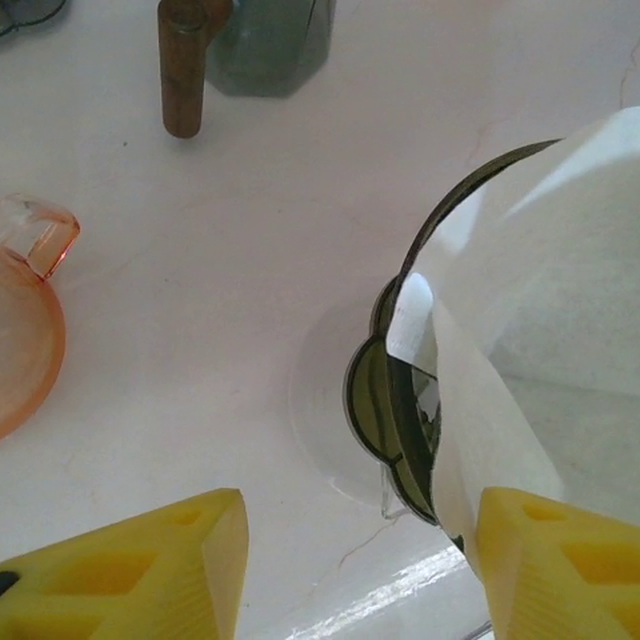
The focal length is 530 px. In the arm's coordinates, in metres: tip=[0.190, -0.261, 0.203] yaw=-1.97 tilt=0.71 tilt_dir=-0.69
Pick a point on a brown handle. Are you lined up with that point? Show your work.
Brown handle: at (188, 23)
Going straight down, the gripper lands at: (279, 465)
Error right in the image ≈ -0.047 m
Error up in the image ≈ 0.178 m
Image right, in the arm's axes = (cos(yaw), sin(yaw)) = (cos(-1.97), sin(-1.97)) = (-0.389, -0.921)
Image up, in the arm's axes = (-sin(yaw), cos(yaw)) = (0.921, -0.389)
Move = error right × image right + error up × image up = -0.047 × (-0.389, -0.921) + 0.178 × (0.921, -0.389) = (0.182, -0.026) m
New position = tip + move = (0.190, -0.261) + (0.182, -0.026) = (0.372, -0.287) m
Length of the move = √(0.182² + (-0.026)²) = 0.184 m
Lined up (within 0.02 m)? 0.184 ≥ 0.02, so no
